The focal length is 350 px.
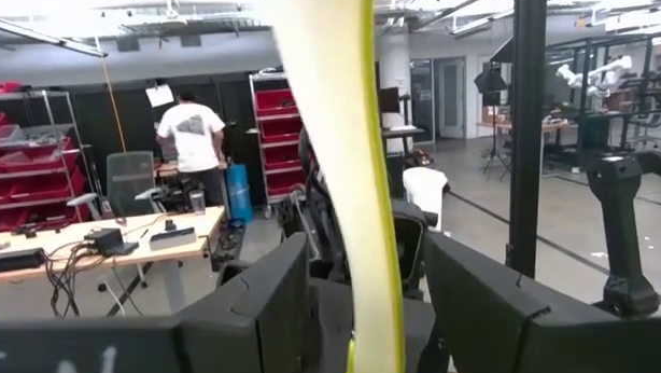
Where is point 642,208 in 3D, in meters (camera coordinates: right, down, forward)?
(3.203, 0.227, 3.477)

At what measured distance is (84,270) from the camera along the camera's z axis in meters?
1.631

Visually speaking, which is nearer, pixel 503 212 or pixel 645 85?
pixel 503 212

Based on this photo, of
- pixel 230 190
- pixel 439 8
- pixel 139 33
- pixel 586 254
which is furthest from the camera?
pixel 439 8

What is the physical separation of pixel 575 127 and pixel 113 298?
562.0cm

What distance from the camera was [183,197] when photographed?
8.081ft

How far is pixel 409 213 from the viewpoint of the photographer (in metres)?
0.220

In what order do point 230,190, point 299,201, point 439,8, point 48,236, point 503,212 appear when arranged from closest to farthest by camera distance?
point 299,201, point 48,236, point 503,212, point 230,190, point 439,8

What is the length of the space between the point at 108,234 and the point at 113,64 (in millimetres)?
3550

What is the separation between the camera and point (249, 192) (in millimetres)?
4368

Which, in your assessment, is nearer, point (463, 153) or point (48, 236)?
point (48, 236)

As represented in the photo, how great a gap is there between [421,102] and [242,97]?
261.3 centimetres

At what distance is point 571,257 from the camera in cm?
277.4

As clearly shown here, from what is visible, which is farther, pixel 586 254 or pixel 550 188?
pixel 550 188

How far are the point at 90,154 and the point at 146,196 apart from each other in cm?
159.6

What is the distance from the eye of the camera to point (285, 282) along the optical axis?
0.250ft

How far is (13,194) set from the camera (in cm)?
382.4

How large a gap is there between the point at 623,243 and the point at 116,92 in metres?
4.666

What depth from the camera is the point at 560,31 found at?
4554 mm

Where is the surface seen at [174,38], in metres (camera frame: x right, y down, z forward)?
(-2.013, -1.915, 4.537)

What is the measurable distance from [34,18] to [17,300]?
320.2 cm

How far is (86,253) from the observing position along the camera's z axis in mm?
1709

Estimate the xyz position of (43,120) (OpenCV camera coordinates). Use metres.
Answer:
(-3.159, -0.728, 3.867)
